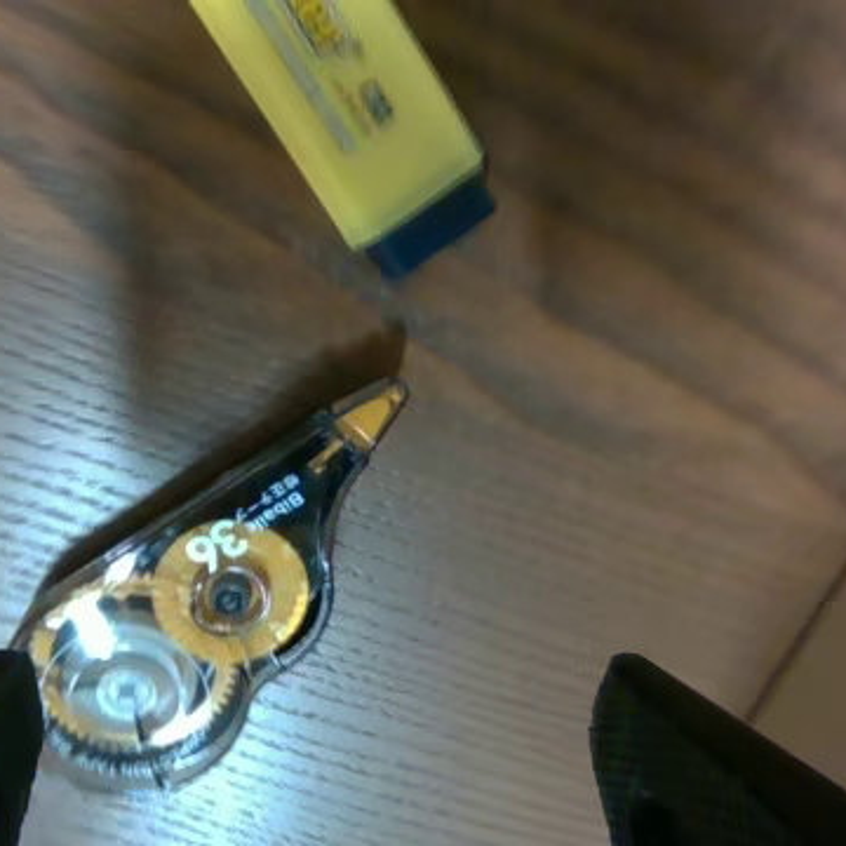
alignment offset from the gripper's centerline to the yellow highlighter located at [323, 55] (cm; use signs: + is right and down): (0.2, -7.2)
